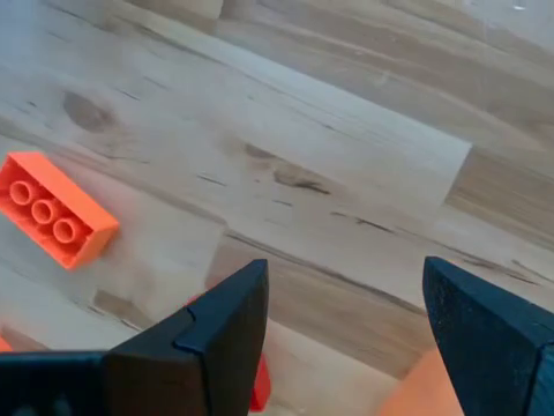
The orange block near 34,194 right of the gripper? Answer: nope
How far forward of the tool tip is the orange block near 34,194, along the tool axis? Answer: 9.8cm
